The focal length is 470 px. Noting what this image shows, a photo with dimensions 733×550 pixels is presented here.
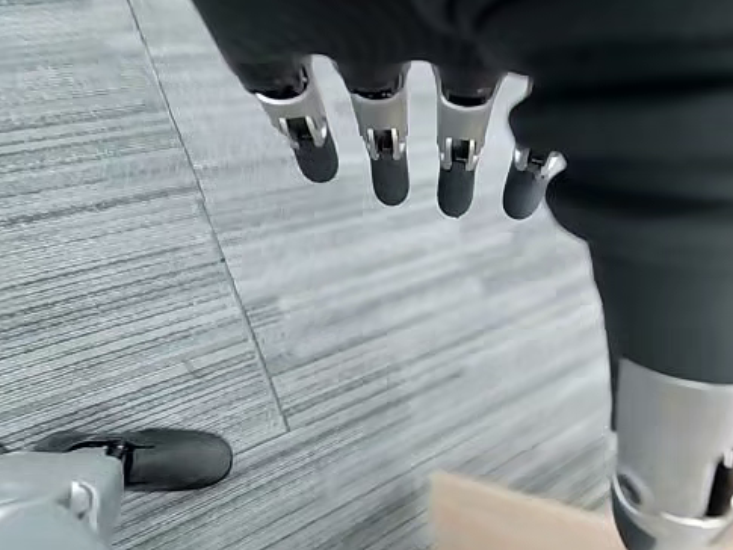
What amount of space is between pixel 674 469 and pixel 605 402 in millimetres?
763

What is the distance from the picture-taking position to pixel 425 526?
0.586 meters

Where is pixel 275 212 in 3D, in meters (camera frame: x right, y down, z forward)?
(-0.114, -0.078, 0.638)

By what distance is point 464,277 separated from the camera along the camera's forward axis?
27.65 inches

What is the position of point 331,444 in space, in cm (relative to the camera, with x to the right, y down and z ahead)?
(-4.4, 21.3, 58.1)

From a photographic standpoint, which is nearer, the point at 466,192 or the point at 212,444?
the point at 466,192

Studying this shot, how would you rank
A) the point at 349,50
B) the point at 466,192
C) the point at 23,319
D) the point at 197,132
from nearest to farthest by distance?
the point at 349,50, the point at 466,192, the point at 23,319, the point at 197,132

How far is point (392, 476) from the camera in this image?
59.1 cm

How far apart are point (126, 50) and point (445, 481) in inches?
25.49

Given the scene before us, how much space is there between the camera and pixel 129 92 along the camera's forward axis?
622 mm

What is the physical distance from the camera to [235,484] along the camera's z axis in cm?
53.9

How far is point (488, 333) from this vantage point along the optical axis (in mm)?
691

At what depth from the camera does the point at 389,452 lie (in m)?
0.598

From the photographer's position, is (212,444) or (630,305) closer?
(630,305)

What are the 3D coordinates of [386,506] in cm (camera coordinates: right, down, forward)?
(2.4, 29.8, 57.9)

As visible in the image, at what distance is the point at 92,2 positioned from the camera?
63.7 cm

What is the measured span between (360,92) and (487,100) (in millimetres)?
36

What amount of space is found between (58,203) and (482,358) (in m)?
0.549

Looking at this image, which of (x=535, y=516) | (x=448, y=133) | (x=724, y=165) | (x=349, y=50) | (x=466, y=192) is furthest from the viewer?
(x=535, y=516)

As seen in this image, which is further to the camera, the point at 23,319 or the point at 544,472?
the point at 544,472

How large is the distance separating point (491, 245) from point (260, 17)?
2.245ft

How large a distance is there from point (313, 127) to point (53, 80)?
579mm

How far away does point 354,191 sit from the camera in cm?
68.2
